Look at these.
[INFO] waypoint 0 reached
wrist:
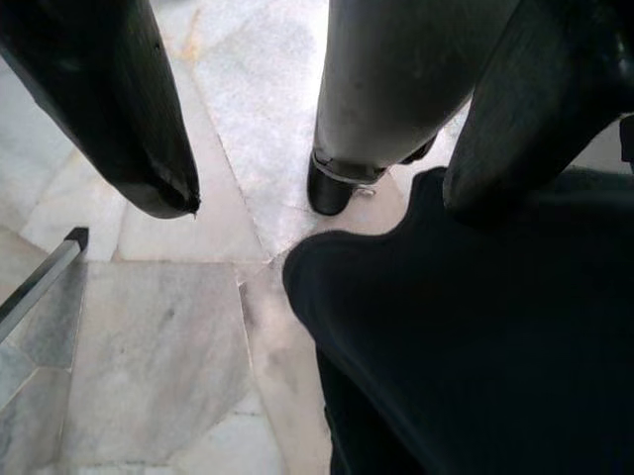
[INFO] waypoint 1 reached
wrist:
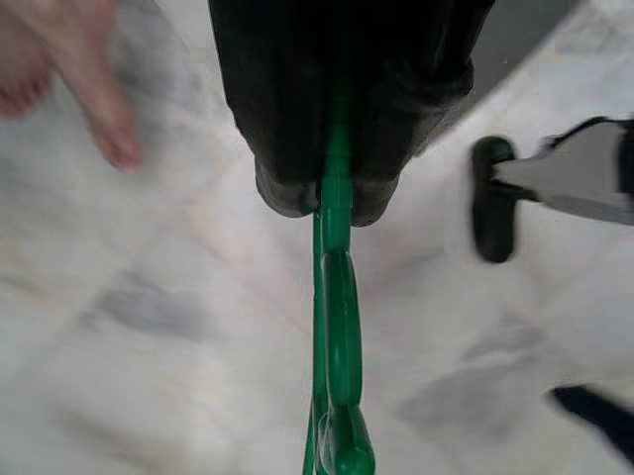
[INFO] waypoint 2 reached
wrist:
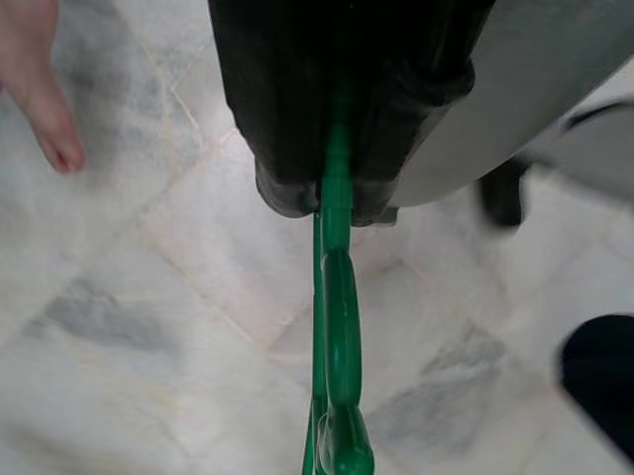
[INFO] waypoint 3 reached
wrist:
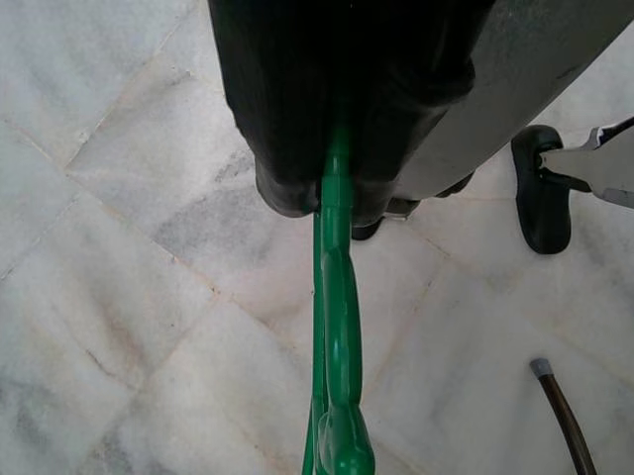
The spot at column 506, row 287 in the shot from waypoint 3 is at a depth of 58 cm.
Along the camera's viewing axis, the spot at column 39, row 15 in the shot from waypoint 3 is 63 cm out.
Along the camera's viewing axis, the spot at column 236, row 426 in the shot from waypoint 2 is 59 cm out.
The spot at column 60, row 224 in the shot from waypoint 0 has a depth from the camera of 60 cm.
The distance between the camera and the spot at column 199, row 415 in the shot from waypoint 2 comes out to 59 cm.
